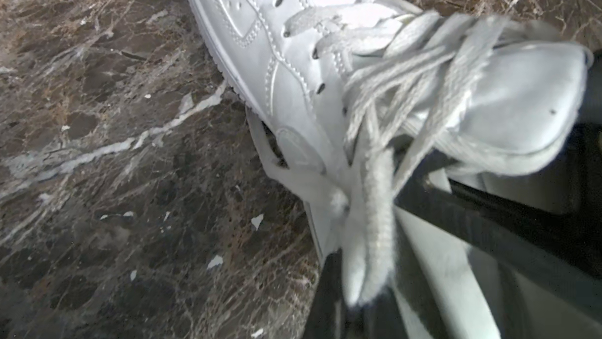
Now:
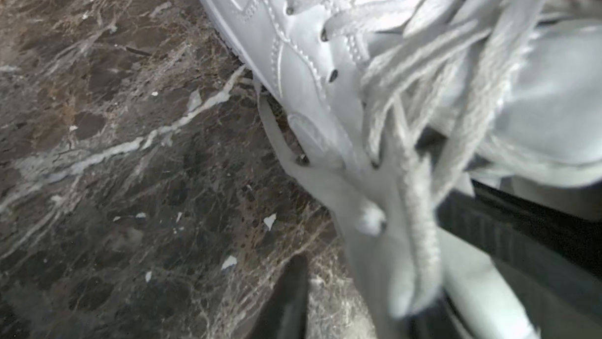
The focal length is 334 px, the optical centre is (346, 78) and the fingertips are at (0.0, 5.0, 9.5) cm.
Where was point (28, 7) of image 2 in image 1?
[28, 12]
